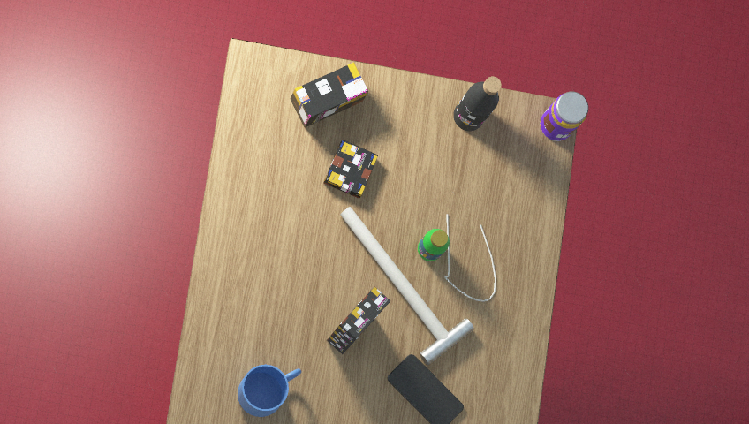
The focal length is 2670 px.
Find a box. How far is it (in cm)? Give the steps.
Location: (329, 94)
Opposite edges: (296, 109), (362, 80)
Span in pixels = sqrt((362 - 296)**2 + (109 - 80)**2) = 72 px
Actual span ~ 13.4 cm
Depth = focal length * actual span / span in pixels = 2670 * 13.4 / 72 = 496.9 cm
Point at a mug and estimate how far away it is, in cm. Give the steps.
Location: (264, 389)
Opposite edges: (249, 413), (276, 368)
Span in pixels = sqrt((276 - 249)**2 + (413 - 368)**2) = 52 px
Actual span ~ 9.7 cm
Depth = focal length * actual span / span in pixels = 2670 * 9.7 / 52 = 498.1 cm
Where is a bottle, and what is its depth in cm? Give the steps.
Location: (477, 104)
Opposite edges: (466, 92), (491, 112)
Span in pixels = sqrt((491 - 466)**2 + (112 - 92)**2) = 32 px
Actual span ~ 5.8 cm
Depth = focal length * actual span / span in pixels = 2670 * 5.8 / 32 = 483.9 cm
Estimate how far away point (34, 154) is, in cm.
581.9
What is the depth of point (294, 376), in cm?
486.0
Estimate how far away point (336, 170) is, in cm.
495.6
